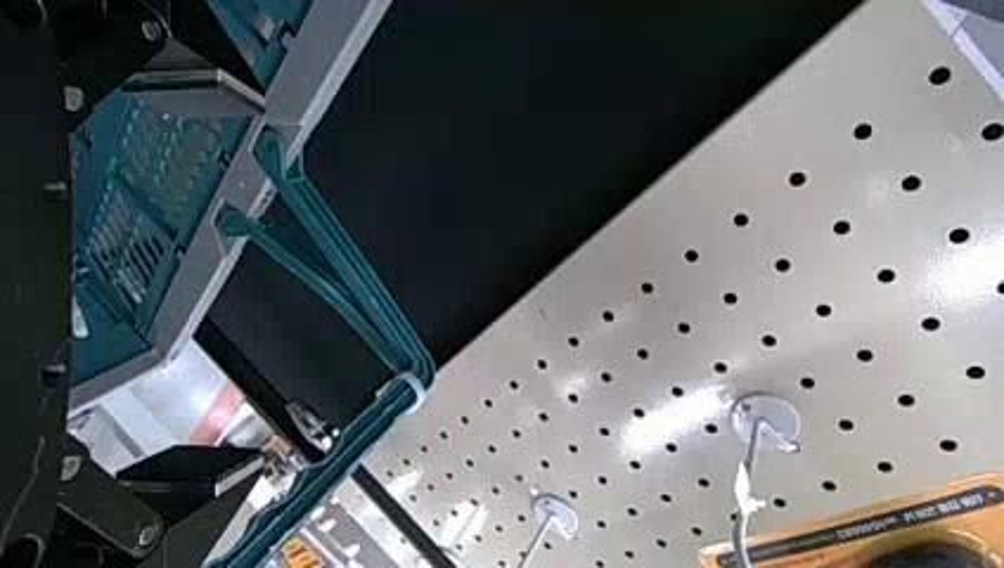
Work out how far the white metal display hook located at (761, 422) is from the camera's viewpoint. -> 27.0 cm, roughly.
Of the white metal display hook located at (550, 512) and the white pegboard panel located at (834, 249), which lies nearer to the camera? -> The white pegboard panel.
